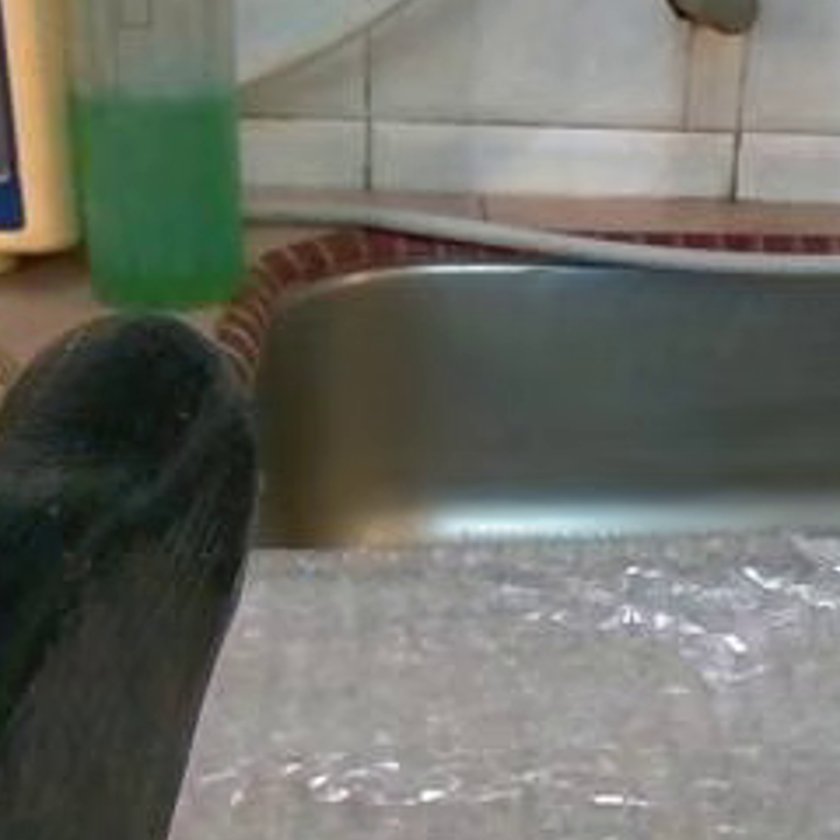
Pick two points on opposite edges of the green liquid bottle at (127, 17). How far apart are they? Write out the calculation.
True size ~ 5.6 cm
Endpoints: (70, 20), (231, 14)
Size in the image = sqrt((231 - 70)**2 + (20 - 14)**2) = 161 px
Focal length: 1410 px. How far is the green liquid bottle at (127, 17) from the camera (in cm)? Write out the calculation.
Distance = focal length * true size / size in the image = 1410 * 5.6 / 161 = 49.0 cm
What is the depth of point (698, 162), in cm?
72.9
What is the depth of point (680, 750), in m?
0.270
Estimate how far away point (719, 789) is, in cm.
26.0
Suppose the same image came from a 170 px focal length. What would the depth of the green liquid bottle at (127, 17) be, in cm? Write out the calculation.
Distance = focal length * true size / size in the image = 170 * 5.6 / 161 = 5.9 cm
